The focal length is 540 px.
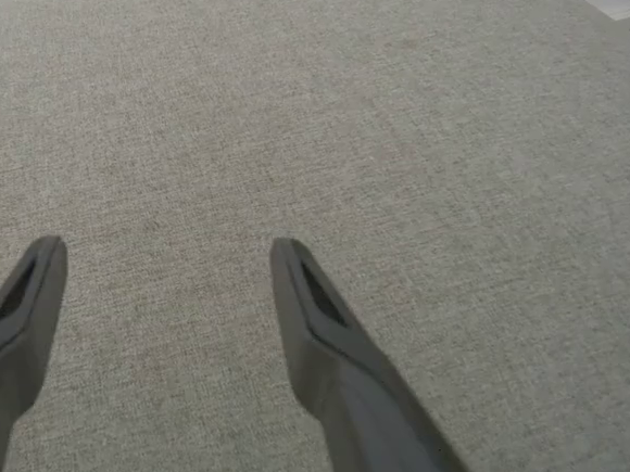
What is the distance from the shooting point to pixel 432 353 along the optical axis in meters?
0.20

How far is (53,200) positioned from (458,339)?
0.17 metres

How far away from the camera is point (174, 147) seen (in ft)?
0.81

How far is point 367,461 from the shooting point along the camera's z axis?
0.07 meters

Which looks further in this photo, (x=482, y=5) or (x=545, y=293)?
(x=482, y=5)

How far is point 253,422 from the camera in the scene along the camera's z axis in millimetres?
184

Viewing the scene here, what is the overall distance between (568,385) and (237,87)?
186 mm

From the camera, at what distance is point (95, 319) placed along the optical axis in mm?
194

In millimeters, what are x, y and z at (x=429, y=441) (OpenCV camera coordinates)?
(14, 26, 76)

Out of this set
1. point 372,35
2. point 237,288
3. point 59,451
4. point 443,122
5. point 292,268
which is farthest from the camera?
point 372,35

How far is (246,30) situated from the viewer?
31.0 centimetres

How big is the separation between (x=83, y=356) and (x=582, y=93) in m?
0.26

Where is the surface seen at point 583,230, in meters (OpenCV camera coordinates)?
(0.101, -0.003, 0.240)

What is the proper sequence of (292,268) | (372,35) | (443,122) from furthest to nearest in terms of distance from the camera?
(372,35) > (443,122) > (292,268)

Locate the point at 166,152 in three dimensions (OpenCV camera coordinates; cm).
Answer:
(-6.8, -3.9, 24.3)

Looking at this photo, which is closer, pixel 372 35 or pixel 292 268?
pixel 292 268

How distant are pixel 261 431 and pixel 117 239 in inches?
3.64

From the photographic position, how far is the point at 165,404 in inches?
7.22

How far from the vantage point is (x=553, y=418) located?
7.82 inches

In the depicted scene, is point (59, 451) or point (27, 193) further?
point (27, 193)

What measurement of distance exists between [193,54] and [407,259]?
0.17 m

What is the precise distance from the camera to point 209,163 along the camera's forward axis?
0.790 feet
